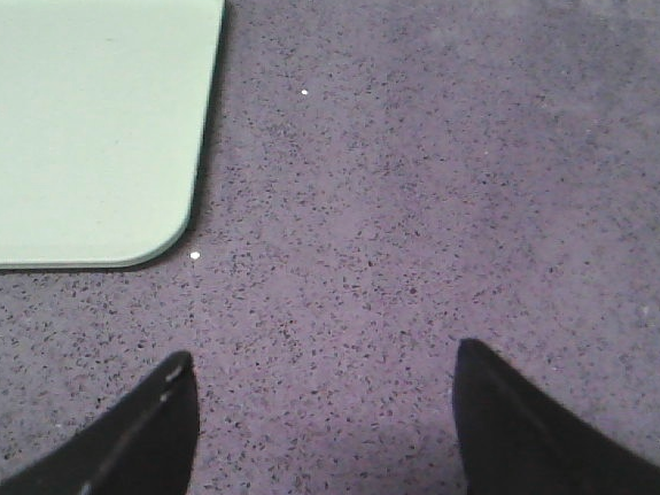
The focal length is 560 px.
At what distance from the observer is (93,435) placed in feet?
0.269

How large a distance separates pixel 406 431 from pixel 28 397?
0.562 feet

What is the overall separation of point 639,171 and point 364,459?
23.1 centimetres

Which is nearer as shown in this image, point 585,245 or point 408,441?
point 408,441

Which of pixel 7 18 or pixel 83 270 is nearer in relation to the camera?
pixel 83 270

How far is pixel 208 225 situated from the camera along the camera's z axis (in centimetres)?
31.4

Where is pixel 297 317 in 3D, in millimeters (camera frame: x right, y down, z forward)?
(-16, 35, 281)

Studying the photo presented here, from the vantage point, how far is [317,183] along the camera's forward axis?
0.331 meters

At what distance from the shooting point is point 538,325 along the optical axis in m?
0.278

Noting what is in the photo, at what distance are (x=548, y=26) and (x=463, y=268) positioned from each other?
0.743ft

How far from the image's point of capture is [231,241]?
307 millimetres

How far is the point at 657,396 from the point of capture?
258 mm

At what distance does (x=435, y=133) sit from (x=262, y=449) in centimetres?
21.3

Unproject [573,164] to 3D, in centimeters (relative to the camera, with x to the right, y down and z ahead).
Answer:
(14.4, -4.9, 33.7)

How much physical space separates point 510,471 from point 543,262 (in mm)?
228

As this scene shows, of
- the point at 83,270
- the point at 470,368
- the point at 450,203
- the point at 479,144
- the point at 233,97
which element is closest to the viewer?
the point at 470,368

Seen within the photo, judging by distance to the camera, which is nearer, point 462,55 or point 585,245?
point 585,245

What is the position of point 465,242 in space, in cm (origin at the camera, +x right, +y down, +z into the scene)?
(7.3, -0.3, 30.5)

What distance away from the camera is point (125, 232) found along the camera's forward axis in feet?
1.012

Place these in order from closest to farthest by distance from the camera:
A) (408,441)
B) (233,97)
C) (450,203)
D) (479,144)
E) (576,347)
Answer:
(408,441) < (576,347) < (450,203) < (479,144) < (233,97)

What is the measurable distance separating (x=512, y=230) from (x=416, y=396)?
11.1 centimetres

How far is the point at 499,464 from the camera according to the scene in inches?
3.60

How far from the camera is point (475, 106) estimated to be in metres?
0.366
